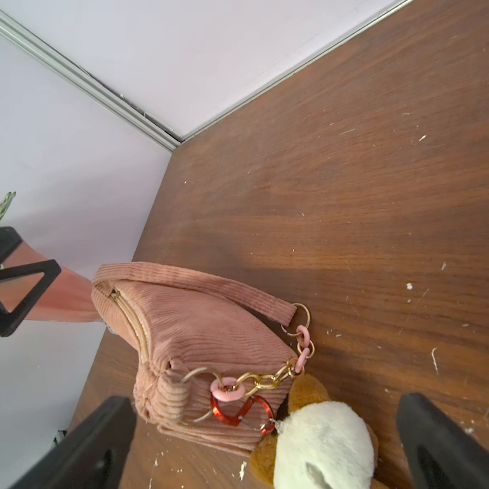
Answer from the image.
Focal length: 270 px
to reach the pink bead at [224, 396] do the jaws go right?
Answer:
No.
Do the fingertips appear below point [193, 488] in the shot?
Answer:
No.
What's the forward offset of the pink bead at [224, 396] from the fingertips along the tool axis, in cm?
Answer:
6.5 cm more.
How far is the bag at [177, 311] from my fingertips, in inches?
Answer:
About 6.0 in from the bag at [177, 311].
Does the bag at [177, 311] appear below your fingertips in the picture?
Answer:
No.
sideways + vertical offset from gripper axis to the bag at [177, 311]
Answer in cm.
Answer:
The sideways and vertical offset from the gripper's axis to the bag at [177, 311] is 6.8 cm left and 6.2 cm down.
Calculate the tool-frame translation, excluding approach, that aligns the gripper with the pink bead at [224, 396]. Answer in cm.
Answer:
The gripper should go 2.3 cm left and 8.6 cm down.
